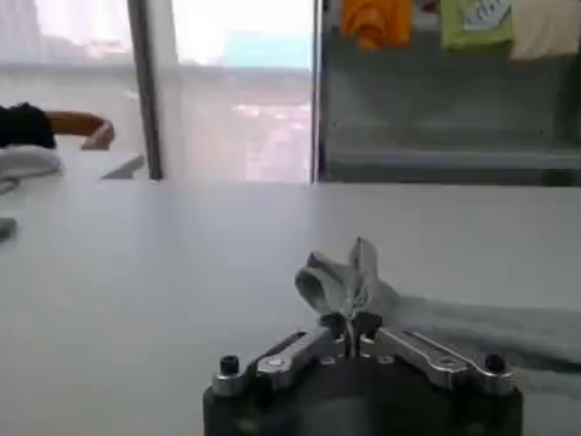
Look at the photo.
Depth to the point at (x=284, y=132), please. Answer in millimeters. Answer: About 1697 millimeters.
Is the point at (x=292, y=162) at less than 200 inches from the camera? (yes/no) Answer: yes
